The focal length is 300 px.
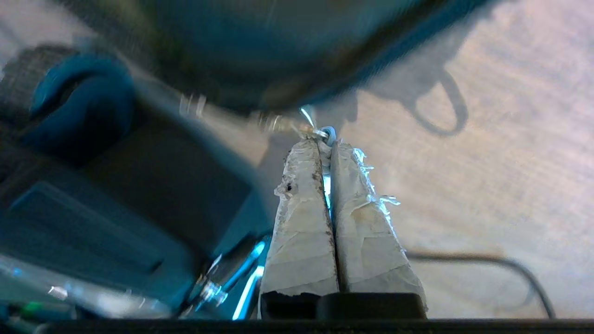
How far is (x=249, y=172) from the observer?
44.2cm

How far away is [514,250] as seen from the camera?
0.41 metres

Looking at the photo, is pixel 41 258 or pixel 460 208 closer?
pixel 41 258

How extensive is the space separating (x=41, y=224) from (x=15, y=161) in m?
0.06

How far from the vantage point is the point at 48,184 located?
246 millimetres

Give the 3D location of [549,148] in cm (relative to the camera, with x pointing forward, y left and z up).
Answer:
(27.7, -23.4, 2.2)

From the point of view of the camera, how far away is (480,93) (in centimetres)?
26.1

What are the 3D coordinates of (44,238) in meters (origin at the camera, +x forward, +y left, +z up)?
(0.235, 0.200, -0.052)

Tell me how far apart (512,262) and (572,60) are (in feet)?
1.06

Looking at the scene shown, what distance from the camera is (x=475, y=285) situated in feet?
1.70

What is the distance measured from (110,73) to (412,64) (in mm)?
356

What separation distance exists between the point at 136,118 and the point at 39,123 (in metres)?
0.11

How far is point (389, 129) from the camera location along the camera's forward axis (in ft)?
1.08

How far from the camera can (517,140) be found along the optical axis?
283 millimetres

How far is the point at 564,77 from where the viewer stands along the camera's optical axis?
0.23 m

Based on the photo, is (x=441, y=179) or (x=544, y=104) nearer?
(x=544, y=104)

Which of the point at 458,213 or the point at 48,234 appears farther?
the point at 458,213
